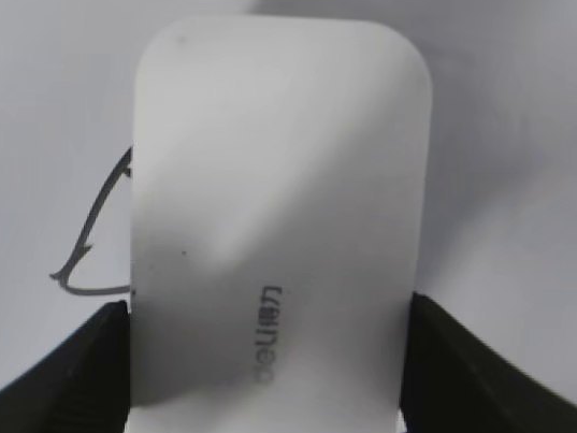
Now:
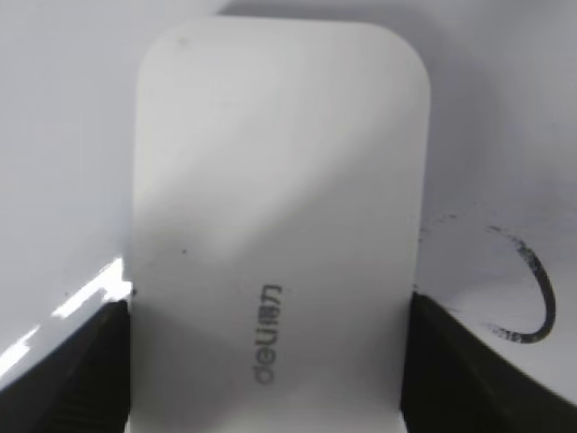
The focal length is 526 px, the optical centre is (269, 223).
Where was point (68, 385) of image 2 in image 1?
on the gripper
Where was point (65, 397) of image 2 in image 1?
on the gripper
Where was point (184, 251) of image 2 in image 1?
moved
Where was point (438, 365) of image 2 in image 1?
on the gripper
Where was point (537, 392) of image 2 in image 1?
on the gripper
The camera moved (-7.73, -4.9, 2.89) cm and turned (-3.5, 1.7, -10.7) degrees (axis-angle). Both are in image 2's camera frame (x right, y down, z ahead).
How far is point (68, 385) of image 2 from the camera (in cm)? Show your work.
In image 1: it moves with the camera, so can't triangulate
Depth ≈ 8.3 cm
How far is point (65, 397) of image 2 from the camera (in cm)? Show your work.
In image 1: it moves with the camera, so can't triangulate
Depth ≈ 8.1 cm
